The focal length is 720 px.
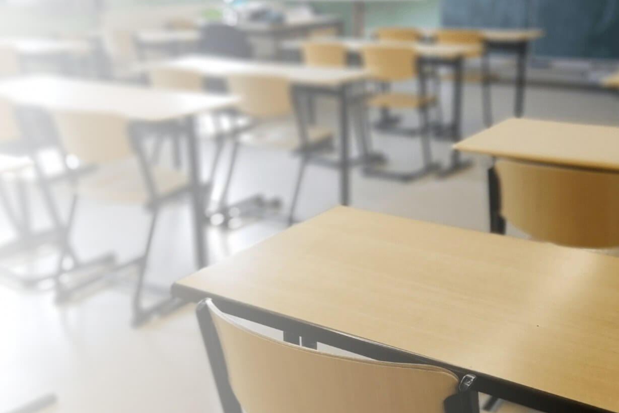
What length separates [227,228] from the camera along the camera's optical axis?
343cm

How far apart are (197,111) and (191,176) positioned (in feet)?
0.80

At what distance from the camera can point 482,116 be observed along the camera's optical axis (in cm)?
593

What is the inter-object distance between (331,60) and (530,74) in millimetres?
3557

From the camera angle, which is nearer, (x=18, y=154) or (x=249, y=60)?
(x=18, y=154)

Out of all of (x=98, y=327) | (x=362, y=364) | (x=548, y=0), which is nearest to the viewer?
(x=362, y=364)

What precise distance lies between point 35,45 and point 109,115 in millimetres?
3021

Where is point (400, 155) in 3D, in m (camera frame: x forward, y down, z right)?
(4.71, -0.34, 0.60)

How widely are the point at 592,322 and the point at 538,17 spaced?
649 centimetres

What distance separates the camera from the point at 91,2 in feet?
20.3

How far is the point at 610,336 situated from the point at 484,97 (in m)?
5.28

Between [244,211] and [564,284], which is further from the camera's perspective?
[244,211]

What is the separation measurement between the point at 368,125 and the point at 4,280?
3.25 m

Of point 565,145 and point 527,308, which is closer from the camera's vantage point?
point 527,308

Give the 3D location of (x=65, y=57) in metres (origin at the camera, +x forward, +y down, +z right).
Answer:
(5.27, -1.09, -1.79)

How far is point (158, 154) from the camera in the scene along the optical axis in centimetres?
455

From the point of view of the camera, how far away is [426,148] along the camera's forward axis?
439cm

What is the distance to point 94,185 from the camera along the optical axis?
2.71 m

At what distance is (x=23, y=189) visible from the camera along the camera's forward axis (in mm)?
3202

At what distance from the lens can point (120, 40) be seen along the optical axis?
549 cm

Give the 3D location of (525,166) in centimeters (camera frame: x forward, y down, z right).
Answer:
(169, -9, 51)

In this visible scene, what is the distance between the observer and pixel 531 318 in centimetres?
102

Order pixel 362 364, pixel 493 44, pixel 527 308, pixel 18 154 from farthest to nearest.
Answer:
pixel 493 44
pixel 18 154
pixel 527 308
pixel 362 364
